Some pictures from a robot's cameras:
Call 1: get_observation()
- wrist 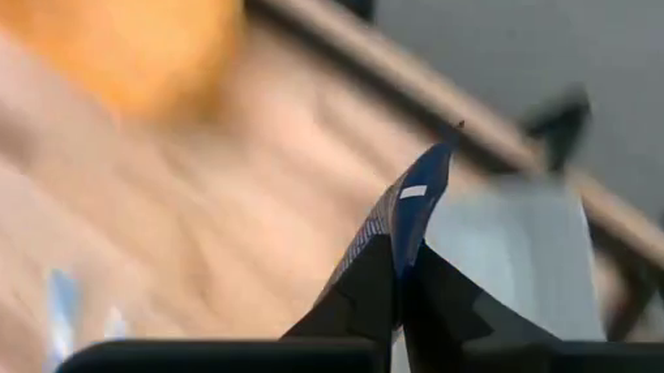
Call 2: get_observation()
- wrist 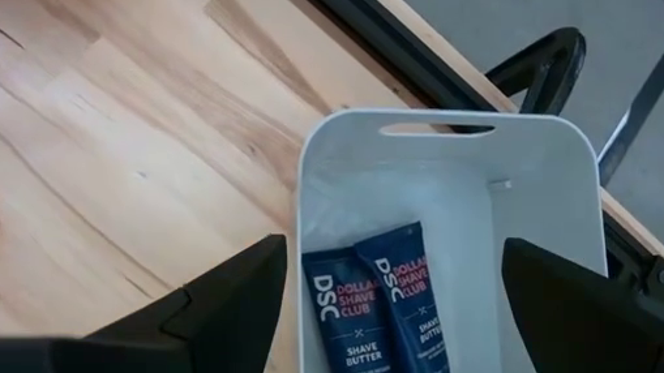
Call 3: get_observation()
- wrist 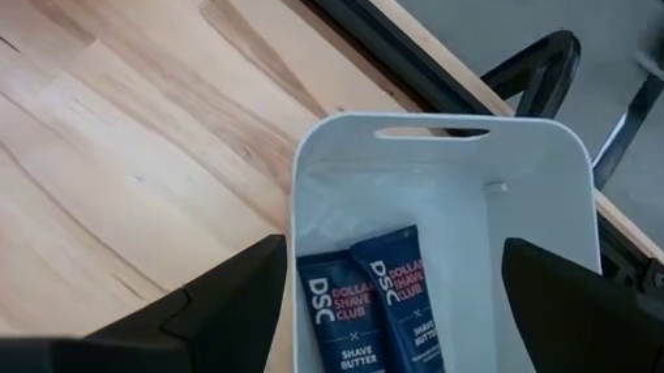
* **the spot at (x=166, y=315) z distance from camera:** 67 mm.
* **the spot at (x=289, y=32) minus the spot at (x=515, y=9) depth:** -1042 mm.
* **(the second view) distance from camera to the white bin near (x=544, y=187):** 217 mm.
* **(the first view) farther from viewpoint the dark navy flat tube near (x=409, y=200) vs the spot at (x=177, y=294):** The spot at (x=177, y=294).
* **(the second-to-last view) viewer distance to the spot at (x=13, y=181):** 215 mm.
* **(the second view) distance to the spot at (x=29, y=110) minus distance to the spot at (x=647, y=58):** -1162 mm.
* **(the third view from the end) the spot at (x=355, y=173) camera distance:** 360 mm.
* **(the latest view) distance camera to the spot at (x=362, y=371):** 221 mm.
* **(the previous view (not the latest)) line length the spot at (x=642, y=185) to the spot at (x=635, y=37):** 513 mm.
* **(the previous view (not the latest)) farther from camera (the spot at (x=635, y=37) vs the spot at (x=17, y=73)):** The spot at (x=635, y=37).
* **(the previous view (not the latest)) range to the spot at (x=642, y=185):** 1328 mm.
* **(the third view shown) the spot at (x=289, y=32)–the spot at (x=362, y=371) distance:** 195 mm.
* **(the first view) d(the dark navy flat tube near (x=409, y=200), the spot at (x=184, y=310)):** 308 mm.
